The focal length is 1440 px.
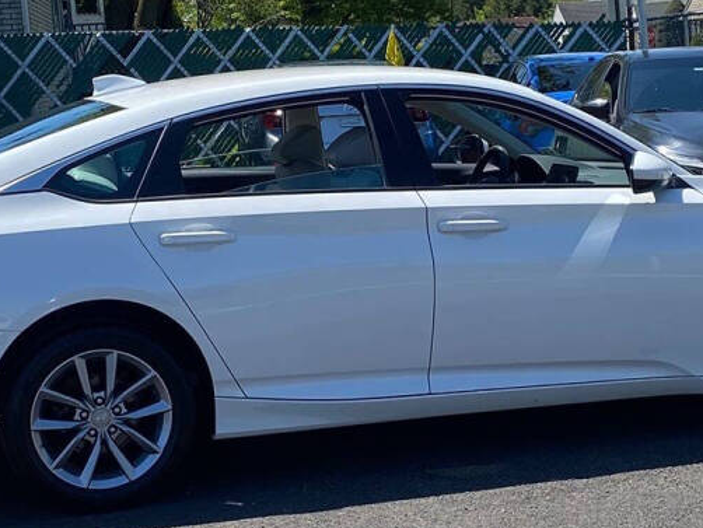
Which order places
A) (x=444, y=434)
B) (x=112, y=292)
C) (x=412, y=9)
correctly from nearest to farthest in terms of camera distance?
(x=112, y=292) < (x=444, y=434) < (x=412, y=9)

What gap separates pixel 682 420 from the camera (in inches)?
251

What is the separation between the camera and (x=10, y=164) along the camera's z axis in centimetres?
545

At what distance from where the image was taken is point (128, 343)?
5.32 m

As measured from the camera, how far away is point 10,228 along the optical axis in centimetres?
526

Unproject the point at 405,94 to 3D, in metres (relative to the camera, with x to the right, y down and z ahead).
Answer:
(0.22, -0.68, 5.79)

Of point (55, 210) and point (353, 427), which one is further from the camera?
point (353, 427)

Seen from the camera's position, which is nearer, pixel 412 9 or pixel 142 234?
pixel 142 234

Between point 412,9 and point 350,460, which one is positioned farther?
point 412,9

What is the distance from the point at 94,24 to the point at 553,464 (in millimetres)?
34666

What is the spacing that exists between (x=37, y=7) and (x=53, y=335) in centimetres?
2053

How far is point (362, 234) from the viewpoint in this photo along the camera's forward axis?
217 inches

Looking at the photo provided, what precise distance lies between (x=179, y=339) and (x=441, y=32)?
15.5 meters

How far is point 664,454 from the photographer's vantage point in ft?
19.2

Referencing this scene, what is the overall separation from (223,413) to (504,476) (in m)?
1.13

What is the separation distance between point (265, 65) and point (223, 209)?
14.7 meters

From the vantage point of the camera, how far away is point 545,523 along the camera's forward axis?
5076 millimetres

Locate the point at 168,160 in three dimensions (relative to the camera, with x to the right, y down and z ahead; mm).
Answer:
(-699, -397, 5525)

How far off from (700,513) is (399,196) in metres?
1.63

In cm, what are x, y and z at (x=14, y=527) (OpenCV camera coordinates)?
(-122, 95, 530)

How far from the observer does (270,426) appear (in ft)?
18.1

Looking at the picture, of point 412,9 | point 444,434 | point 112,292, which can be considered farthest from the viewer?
point 412,9

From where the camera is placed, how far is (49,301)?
17.1 feet
